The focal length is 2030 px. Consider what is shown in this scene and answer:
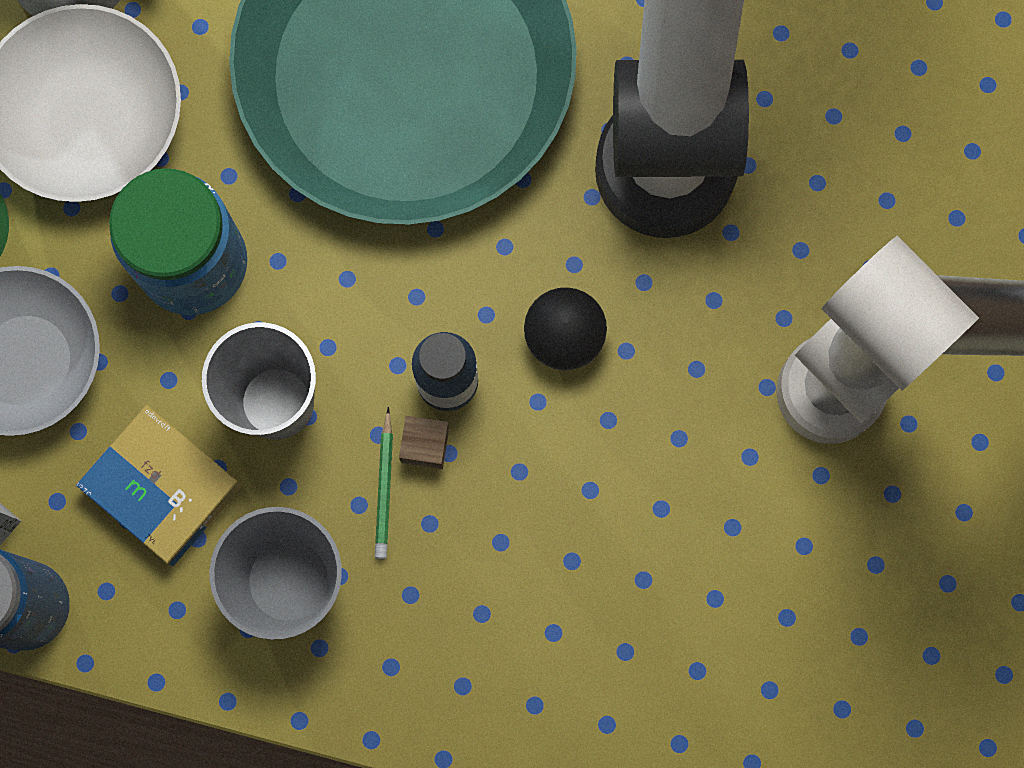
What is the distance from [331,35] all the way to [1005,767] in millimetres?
689

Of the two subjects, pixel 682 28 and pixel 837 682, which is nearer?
pixel 682 28

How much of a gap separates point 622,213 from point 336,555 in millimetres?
310

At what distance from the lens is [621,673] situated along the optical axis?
54.16 inches

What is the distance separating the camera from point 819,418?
1369mm

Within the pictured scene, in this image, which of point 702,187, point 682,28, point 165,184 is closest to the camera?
point 682,28

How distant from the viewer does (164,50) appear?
1.403 metres

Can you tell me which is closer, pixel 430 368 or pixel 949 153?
pixel 430 368

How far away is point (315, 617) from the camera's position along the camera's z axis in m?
1.313

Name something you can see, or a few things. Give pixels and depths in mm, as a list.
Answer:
- pencil [384, 489]: 1389 mm
- cup [260, 381]: 1405 mm

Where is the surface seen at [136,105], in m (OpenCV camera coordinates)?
(-0.266, -0.197, 1.438)

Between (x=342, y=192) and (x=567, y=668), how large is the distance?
1.194ft

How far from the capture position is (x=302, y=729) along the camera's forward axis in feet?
4.495

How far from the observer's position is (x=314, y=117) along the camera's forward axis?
1.436 m

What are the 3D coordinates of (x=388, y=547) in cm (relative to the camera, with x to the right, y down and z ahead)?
(-8.5, 11.2, 139.0)

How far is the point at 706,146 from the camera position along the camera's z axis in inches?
50.37

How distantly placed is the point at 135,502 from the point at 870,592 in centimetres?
50.3

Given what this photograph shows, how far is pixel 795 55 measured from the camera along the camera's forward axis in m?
1.447
